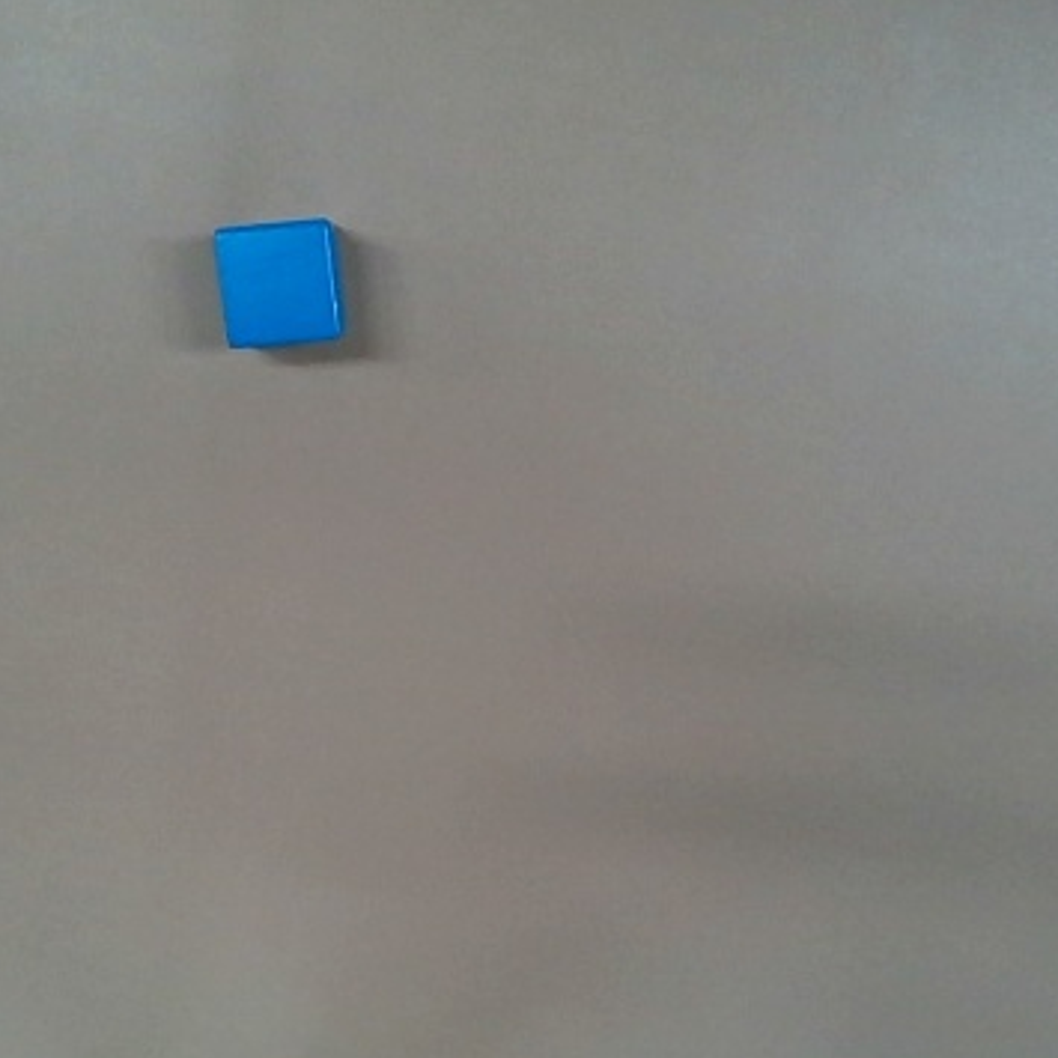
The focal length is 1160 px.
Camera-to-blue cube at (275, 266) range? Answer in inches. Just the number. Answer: 19.0
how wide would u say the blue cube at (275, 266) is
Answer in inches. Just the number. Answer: 1.9
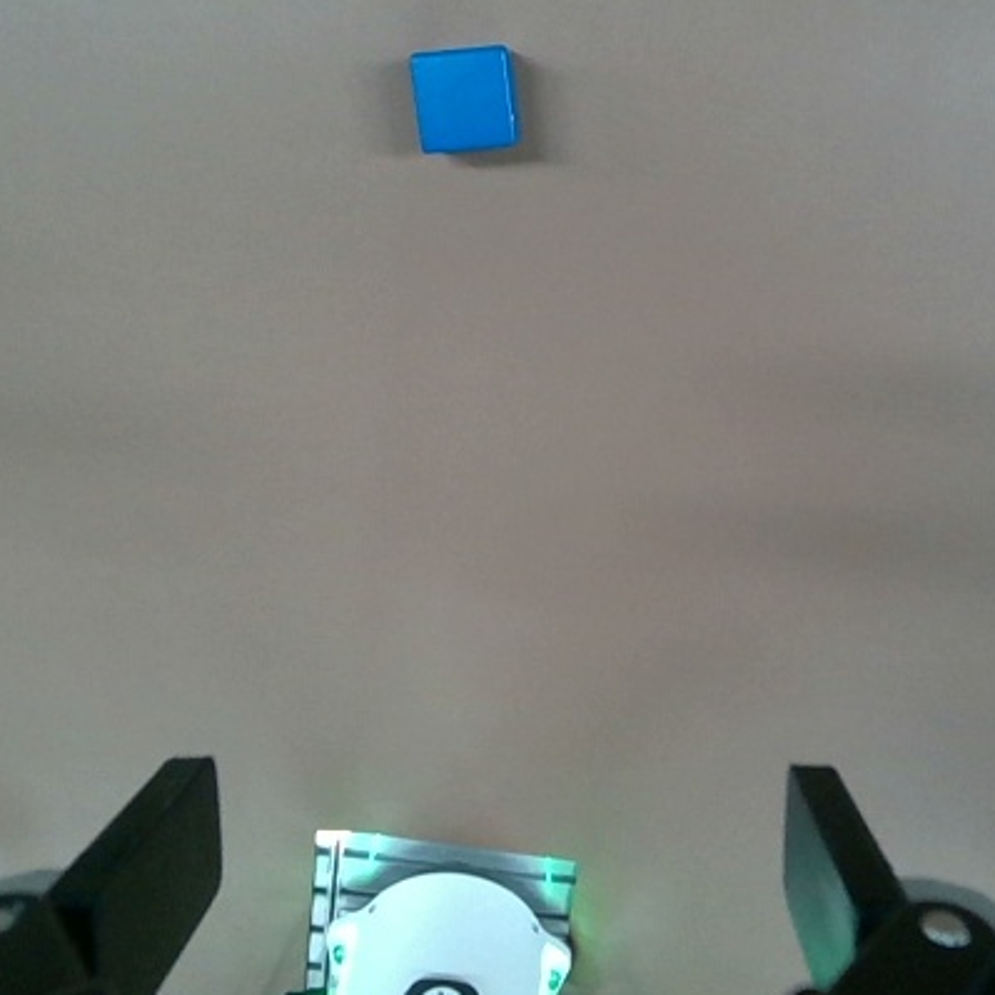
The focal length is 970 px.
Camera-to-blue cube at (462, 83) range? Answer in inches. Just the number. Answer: 19.0
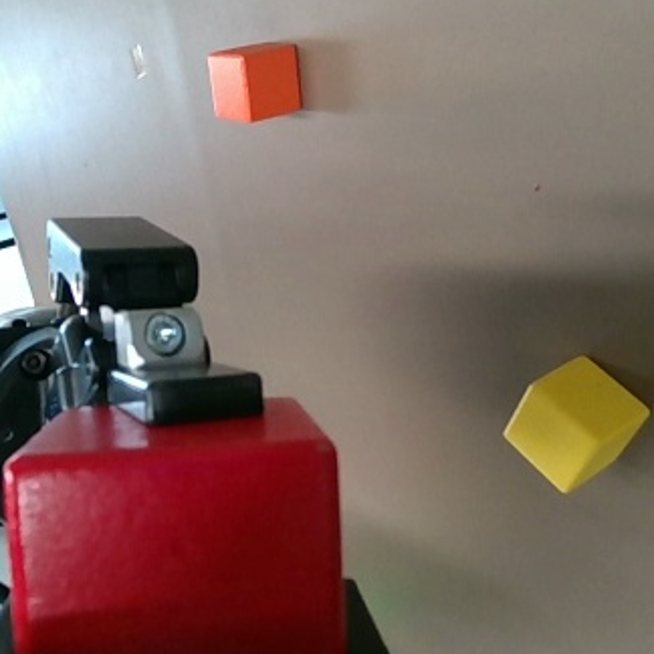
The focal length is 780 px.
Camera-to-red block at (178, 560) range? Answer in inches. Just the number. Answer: 4.7
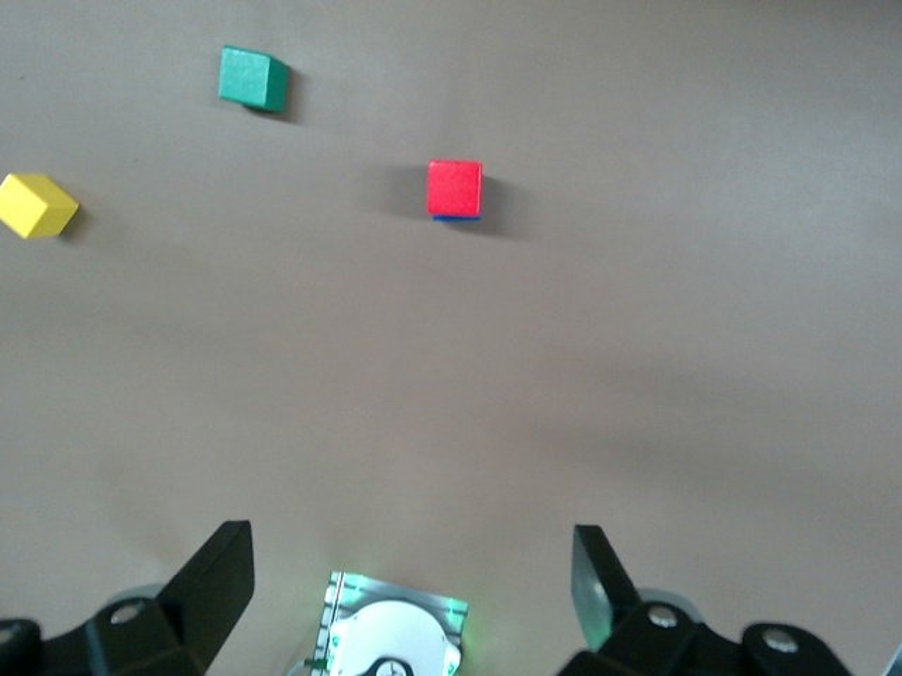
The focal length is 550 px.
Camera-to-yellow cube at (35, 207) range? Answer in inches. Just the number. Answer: 22.6
